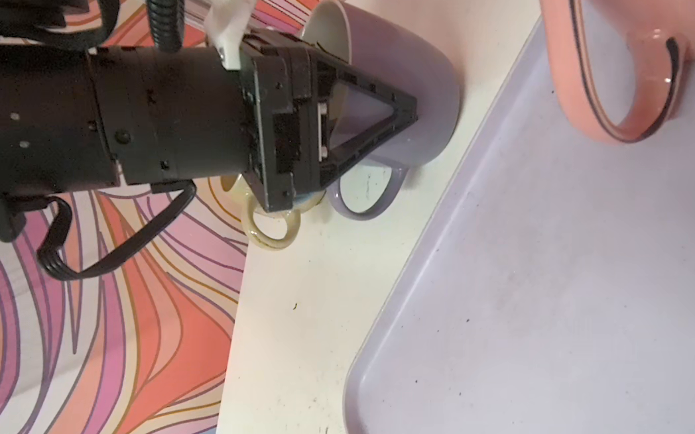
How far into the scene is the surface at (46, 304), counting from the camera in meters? 0.608 metres
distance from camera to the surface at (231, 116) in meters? 0.219 metres
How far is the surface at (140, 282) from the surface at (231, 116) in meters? 0.505 metres
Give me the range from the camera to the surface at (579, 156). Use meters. 0.212 metres
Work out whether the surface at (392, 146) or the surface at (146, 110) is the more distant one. the surface at (392, 146)
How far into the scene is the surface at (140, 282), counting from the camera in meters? 0.654 metres
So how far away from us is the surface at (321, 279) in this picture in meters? 0.436 metres
